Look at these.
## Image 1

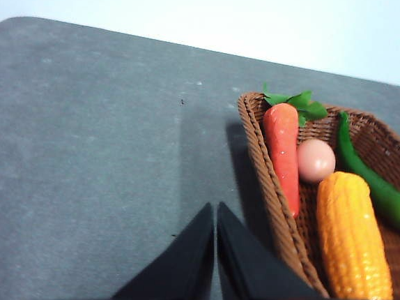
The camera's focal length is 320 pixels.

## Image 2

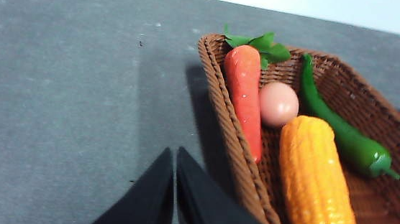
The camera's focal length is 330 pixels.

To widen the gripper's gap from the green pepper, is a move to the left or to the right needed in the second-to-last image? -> left
